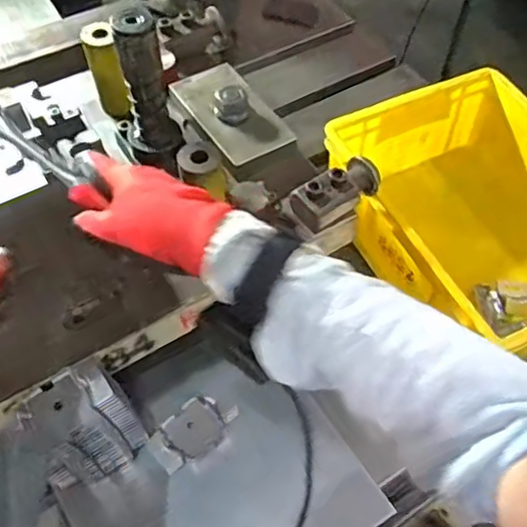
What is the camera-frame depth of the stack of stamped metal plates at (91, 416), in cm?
54.1
